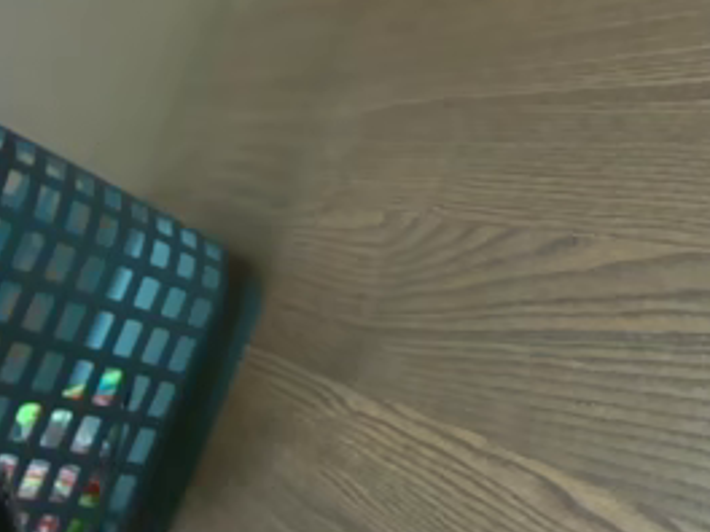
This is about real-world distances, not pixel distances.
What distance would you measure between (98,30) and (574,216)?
725 mm

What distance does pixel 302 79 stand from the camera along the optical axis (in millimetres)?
815

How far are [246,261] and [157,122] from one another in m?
0.373

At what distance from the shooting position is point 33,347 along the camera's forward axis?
0.615m

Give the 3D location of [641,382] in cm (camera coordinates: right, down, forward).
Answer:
(13.6, 5.5, 40.9)

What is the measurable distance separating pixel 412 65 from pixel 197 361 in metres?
0.283

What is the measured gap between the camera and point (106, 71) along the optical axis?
1.031 meters

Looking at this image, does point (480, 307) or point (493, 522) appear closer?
point (493, 522)

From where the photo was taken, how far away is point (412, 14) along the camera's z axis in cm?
69.9

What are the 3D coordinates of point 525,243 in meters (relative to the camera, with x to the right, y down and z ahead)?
(0.100, -0.014, 0.503)

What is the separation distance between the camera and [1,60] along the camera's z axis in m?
0.974

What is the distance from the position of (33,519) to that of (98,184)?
0.774 ft

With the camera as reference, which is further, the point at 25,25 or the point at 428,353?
the point at 25,25

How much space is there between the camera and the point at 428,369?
0.534m

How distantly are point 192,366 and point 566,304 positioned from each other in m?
0.333

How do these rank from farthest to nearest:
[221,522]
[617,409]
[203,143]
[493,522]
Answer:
[203,143]
[221,522]
[493,522]
[617,409]

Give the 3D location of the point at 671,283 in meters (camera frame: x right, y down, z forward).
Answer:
(0.153, 0.009, 0.413)

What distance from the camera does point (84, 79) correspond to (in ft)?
3.351

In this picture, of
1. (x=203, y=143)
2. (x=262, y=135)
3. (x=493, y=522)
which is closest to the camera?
(x=493, y=522)

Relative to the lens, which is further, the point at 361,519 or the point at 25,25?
the point at 25,25

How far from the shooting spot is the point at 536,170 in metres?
0.516

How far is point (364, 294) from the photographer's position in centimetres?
61.3

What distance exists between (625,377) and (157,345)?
37.4 centimetres
